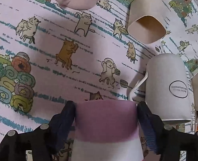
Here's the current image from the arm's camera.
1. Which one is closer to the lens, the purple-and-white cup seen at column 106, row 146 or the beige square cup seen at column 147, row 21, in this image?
the purple-and-white cup
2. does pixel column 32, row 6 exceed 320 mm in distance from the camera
nope
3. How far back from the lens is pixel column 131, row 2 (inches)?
approximately 9.8 in
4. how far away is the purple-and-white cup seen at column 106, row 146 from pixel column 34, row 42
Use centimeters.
approximately 14.3 cm
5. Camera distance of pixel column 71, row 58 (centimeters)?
approximately 15.8 cm
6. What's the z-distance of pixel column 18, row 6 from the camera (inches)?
approximately 5.0 in
